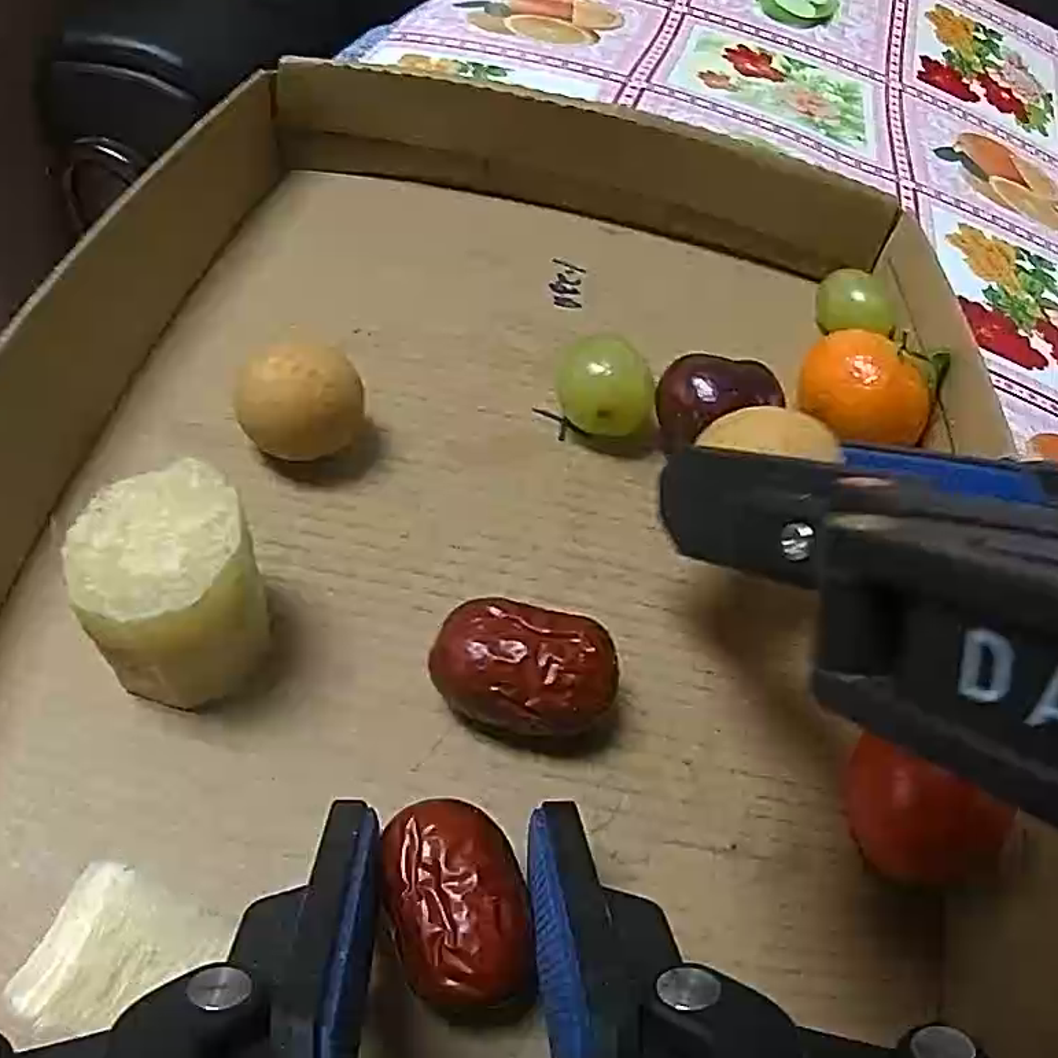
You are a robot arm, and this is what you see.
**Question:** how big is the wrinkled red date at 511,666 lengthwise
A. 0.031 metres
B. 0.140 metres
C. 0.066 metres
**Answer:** A

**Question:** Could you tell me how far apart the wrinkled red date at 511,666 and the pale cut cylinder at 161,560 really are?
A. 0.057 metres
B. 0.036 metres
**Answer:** A

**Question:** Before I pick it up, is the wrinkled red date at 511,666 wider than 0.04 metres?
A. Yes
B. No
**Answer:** B

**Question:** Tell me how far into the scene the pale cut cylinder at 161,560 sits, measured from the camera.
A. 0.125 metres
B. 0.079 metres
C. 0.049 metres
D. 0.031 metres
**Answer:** A

